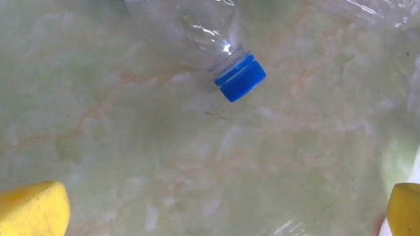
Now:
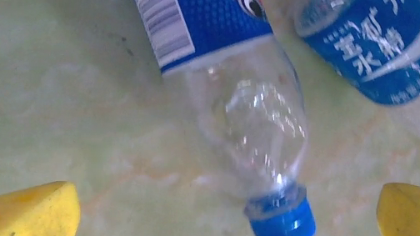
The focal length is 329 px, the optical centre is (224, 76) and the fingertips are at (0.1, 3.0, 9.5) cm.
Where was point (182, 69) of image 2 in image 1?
out of view
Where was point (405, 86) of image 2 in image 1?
out of view
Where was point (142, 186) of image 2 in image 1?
[132, 90]
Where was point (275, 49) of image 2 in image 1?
out of view
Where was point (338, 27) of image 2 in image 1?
out of view
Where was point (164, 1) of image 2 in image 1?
out of view
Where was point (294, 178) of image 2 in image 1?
[239, 43]
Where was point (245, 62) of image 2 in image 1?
out of view
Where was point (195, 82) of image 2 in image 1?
out of view
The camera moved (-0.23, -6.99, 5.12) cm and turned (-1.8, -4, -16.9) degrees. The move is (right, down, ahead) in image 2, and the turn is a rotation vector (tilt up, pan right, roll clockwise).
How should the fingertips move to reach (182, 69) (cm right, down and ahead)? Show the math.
Match in image 1: out of view, so can't triangulate
Estimated depth: about 13.8 cm
Right of the camera = (x - centre x) * depth / focal length = (182 - 224) * 13.8 / 329 = -1.8 cm
Down from the camera = (y - centre y) * depth / focal length = (69 - 76) * 13.8 / 329 = -0.3 cm
Offset = (right, down, depth) - fingertips = (-1.8, -0.3, 13.8) - (0.1, 3.0, 9.5) = (-1.9, -3.3, 4.3) cm
If I closed now, would that point be between the fingertips? no
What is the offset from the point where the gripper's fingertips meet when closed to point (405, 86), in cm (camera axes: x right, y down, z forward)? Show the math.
Match in image 1: out of view, so can't triangulate
Estimated depth: about 17.8 cm
Right of the camera = (x - centre x) * depth / focal length = (405 - 224) * 17.8 / 329 = 9.8 cm
Down from the camera = (y - centre y) * depth / focal length = (86 - 76) * 17.8 / 329 = 0.5 cm
Offset = (right, down, depth) - fingertips = (9.8, 0.5, 17.8) - (0.1, 3.0, 9.5) = (9.7, -2.5, 8.3) cm
If I closed now, would that point be between the fingertips? no
